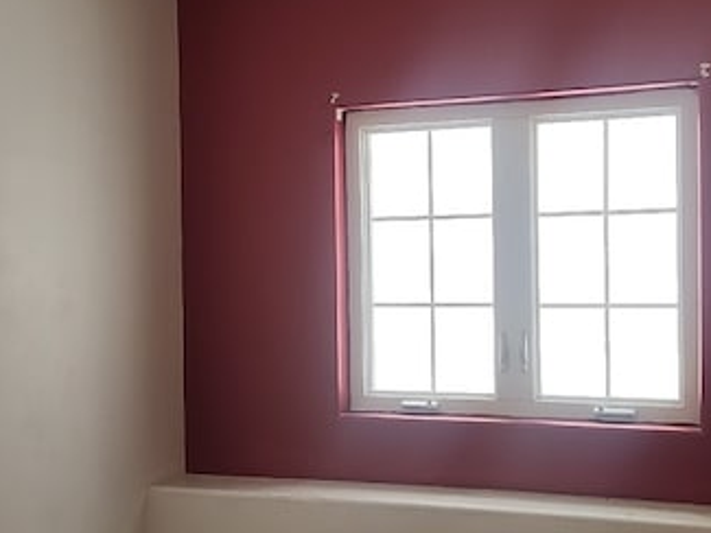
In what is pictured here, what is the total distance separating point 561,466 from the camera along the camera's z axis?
296 centimetres

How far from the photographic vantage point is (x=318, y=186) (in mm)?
3340

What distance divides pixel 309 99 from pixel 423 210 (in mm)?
570

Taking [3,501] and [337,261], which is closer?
[3,501]

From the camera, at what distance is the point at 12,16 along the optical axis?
2.88 m

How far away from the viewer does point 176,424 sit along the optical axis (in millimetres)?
3525

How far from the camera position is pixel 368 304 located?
3.35m

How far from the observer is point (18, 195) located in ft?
9.49

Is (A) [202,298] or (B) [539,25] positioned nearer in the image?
(B) [539,25]

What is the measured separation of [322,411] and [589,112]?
1400mm

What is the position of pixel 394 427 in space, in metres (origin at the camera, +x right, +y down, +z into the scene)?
(0.14, 0.56, 3.21)

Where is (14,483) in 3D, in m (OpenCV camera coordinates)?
(-0.98, 0.64, 2.84)

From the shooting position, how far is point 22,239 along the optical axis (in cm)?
290

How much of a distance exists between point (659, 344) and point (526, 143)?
2.64 feet

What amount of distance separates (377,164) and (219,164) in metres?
0.59

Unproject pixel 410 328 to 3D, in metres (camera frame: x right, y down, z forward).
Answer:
(0.20, 0.22, 3.30)

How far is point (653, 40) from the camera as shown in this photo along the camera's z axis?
2.84 meters

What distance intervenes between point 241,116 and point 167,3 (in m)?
0.50

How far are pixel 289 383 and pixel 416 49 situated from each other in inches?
49.8

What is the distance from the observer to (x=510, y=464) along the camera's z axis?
3.03 metres
